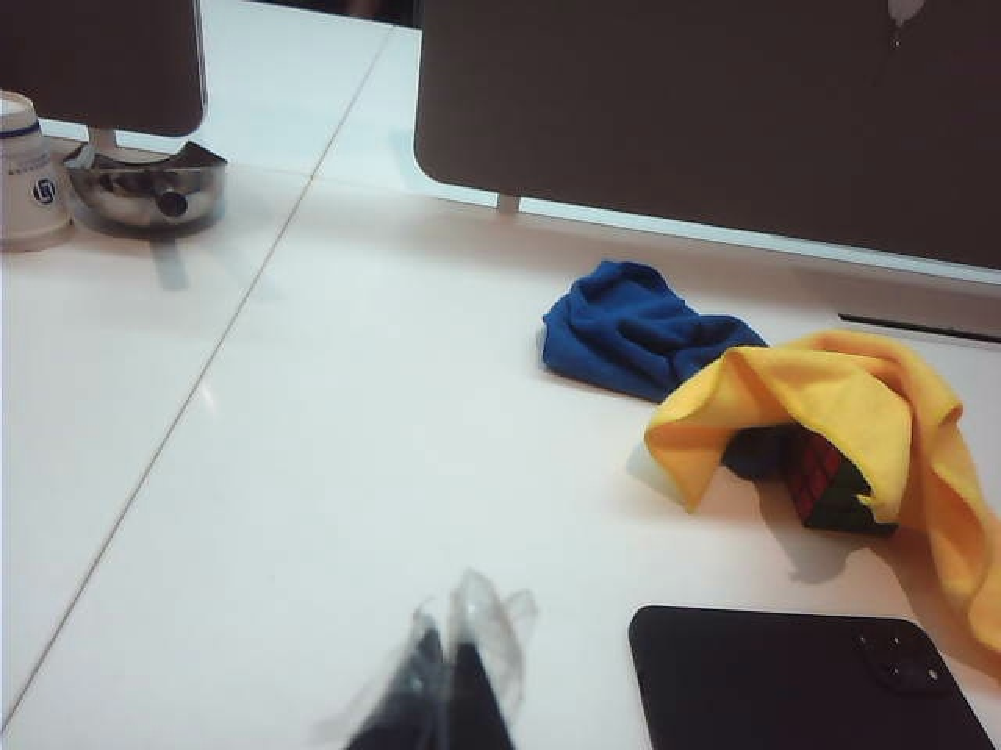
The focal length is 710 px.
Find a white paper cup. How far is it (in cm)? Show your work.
Pixel: (32, 172)
Edge pixels: (35, 114), (35, 239)
Apparent size = 239 − 114 = 125 px
True size ≈ 9.0 cm
Distance from the camera = focal length × true size ÷ apparent size = 710 × 9.0 ÷ 125 = 51.1 cm
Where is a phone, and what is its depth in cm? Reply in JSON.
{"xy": [806, 680], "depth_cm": 34.1}
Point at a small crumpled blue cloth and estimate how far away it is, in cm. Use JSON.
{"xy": [642, 332], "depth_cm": 52.1}
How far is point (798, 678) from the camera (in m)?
0.340
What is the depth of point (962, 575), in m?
0.369
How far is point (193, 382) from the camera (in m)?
0.451
